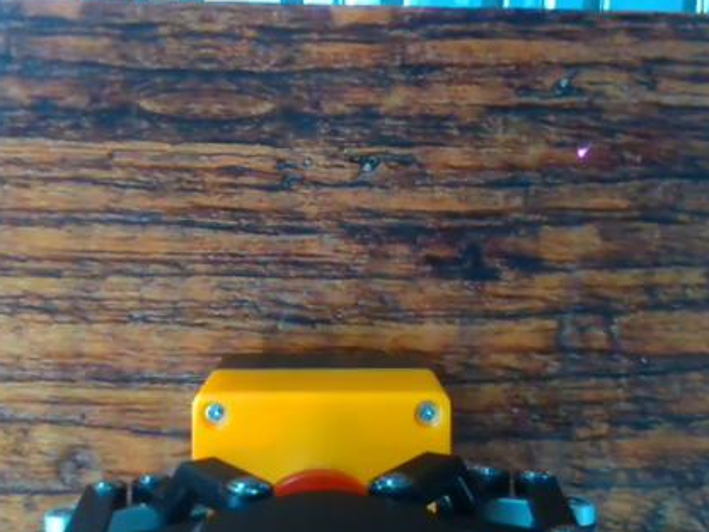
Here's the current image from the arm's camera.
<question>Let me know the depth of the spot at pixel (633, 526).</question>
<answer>31.3 centimetres.</answer>
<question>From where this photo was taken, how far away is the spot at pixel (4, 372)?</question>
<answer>30.6 centimetres.</answer>
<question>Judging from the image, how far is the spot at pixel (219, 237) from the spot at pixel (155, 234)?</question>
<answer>2.5 centimetres.</answer>
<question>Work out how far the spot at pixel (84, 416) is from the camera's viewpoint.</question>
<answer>30.7 centimetres.</answer>
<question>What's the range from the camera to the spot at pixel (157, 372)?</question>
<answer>30.7 centimetres.</answer>
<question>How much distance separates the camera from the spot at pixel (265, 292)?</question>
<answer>30.8 centimetres.</answer>
